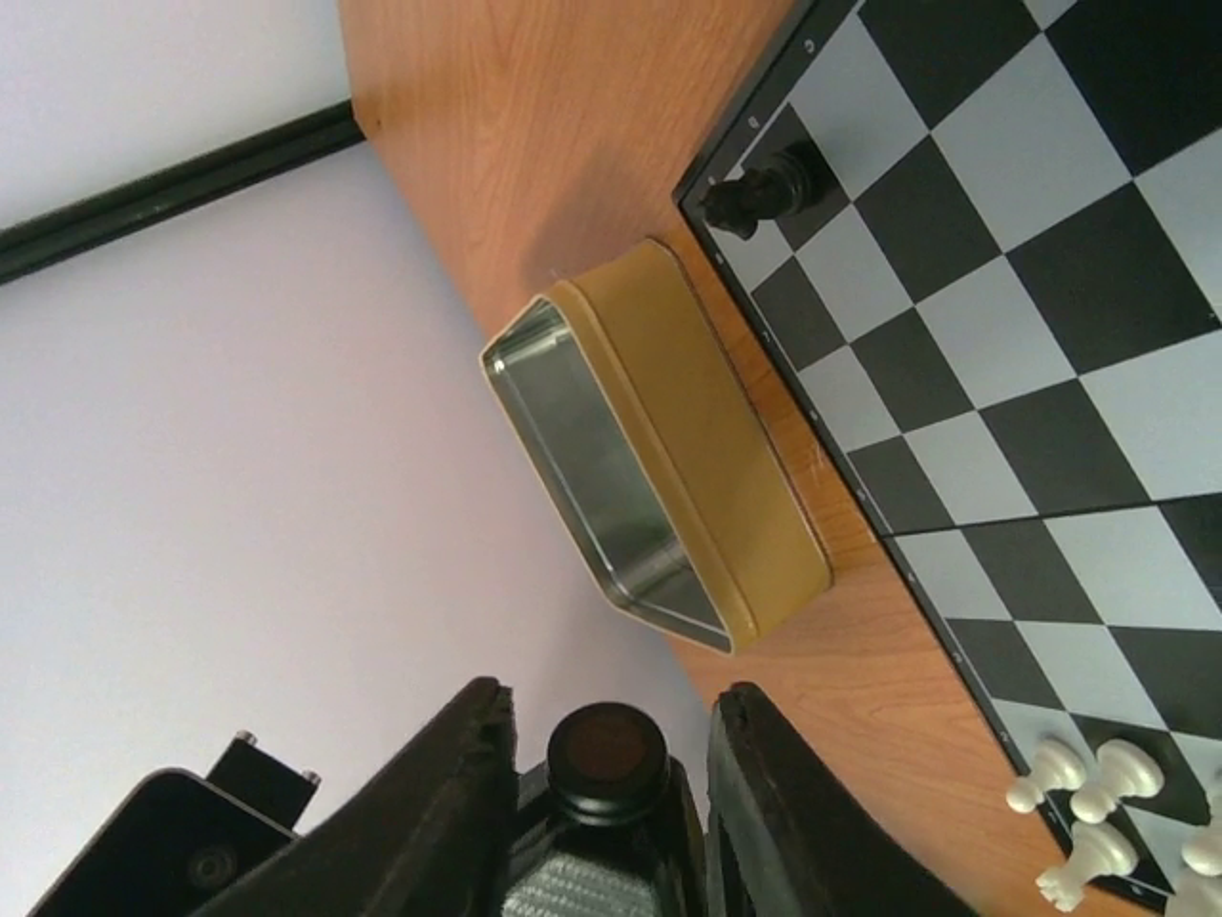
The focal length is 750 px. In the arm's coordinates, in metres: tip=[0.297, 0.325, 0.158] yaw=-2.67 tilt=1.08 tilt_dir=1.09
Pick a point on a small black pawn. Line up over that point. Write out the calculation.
Small black pawn: pixel (778, 190)
Spot straight below the gripper: right of the image
Error right in the image: about -0.097 m
Error up in the image: about -0.036 m
Image right, in the arm's axes = (cos(yaw), sin(yaw)) = (cos(-2.67), sin(-2.67)) = (-0.891, -0.454)
Image up, in the arm's axes = (-sin(yaw), cos(yaw)) = (0.454, -0.891)
Move = error right * image right + error up * image up = -0.097 * (-0.891, -0.454) + (-0.036) * (0.454, -0.891) = (0.070, 0.076) m
Goal = tip + move = (0.297, 0.325) + (0.070, 0.076) = (0.367, 0.401) m
Length of the move = sqrt(0.070^2 + 0.076^2) = 0.103 m
Lined up before the move (within 0.02 m)? 0.103 >= 0.02, so no
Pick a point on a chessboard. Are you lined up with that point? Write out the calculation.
Chessboard: pixel (982, 304)
Spot straight below the gripper: right of the image
Error right in the image: about -0.036 m
Error up in the image: about -0.034 m
Image right, in the arm's axes = (cos(yaw), sin(yaw)) = (cos(-2.67), sin(-2.67)) = (-0.891, -0.454)
Image up, in the arm's axes = (-sin(yaw), cos(yaw)) = (0.454, -0.891)
Move = error right * image right + error up * image up = -0.036 * (-0.891, -0.454) + (-0.034) * (0.454, -0.891) = (0.017, 0.047) m
Goal = tip + move = (0.297, 0.325) + (0.017, 0.047) = (0.314, 0.372) m
Length of the move = sqrt(0.017^2 + 0.047^2) = 0.050 m
Lined up (within 0.02 m)? 0.050 >= 0.02, so no
